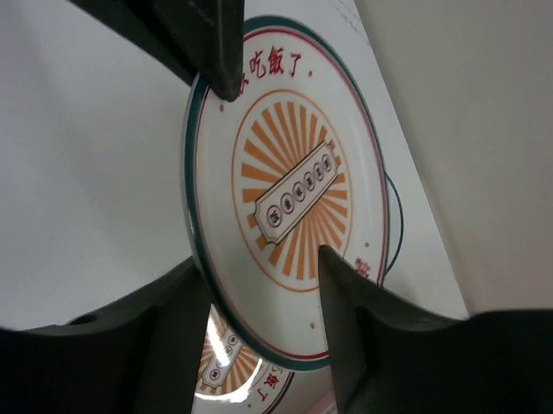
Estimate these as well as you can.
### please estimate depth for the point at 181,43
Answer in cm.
10.1

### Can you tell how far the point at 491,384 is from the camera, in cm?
3.0

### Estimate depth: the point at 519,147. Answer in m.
0.419

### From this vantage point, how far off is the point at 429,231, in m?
0.539

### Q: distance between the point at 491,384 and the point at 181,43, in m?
0.107

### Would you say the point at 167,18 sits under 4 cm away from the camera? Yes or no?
No

